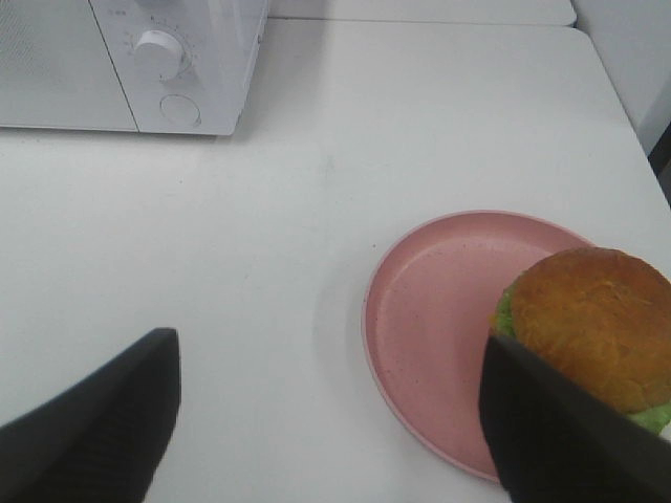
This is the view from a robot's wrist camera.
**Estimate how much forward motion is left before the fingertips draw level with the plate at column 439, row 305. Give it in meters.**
roughly 0.251 meters

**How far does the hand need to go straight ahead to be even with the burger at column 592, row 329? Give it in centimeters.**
roughly 13.6 centimeters

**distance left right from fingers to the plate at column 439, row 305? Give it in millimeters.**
right: 84 millimeters

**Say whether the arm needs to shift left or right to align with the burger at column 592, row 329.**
right

